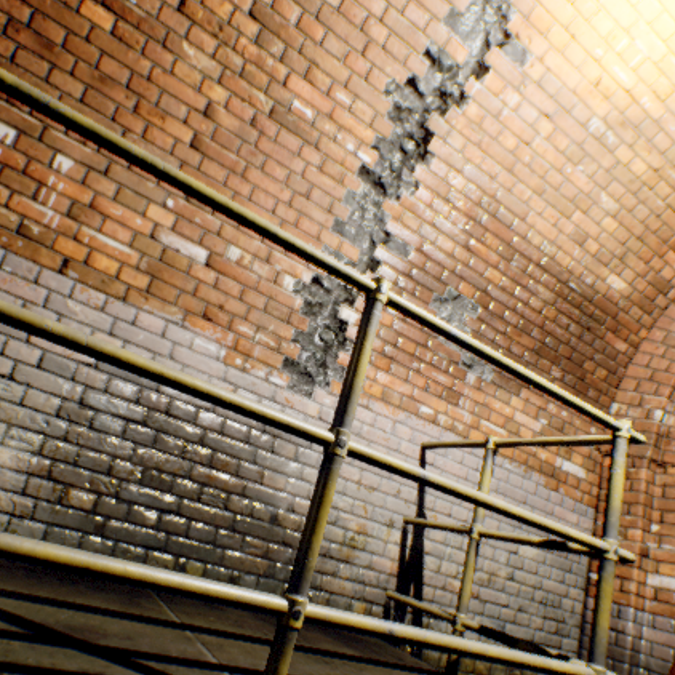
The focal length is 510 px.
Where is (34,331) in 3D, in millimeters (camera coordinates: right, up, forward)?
(-673, 9, 1105)

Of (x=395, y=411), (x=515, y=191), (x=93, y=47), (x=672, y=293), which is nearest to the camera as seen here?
(x=93, y=47)

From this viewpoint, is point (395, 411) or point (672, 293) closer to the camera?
point (395, 411)

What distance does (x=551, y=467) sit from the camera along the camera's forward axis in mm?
4001

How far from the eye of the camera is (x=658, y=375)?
423 centimetres

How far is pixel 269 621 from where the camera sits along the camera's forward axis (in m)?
2.44

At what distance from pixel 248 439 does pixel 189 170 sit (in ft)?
4.91

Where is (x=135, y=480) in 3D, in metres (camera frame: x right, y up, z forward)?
(-1.00, -0.71, 2.43)

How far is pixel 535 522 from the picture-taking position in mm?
1800

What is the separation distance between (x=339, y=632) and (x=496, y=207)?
289 centimetres

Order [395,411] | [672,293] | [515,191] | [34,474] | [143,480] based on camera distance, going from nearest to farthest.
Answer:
[34,474] < [143,480] < [395,411] < [515,191] < [672,293]

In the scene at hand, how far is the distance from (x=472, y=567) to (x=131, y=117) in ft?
9.61

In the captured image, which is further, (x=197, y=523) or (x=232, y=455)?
(x=232, y=455)

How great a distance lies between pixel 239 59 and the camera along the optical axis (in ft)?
9.47

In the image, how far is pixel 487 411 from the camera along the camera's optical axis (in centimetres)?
374

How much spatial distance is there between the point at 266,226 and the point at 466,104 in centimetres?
238

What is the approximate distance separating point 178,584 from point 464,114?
10.4 ft

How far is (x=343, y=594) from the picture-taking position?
2.89 meters

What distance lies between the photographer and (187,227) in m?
2.80

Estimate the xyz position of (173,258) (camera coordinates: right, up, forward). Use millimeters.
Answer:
(-879, 411, 2733)

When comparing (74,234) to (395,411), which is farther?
(395,411)

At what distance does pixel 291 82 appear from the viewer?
3006 millimetres

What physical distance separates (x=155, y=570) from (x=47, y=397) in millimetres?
1521
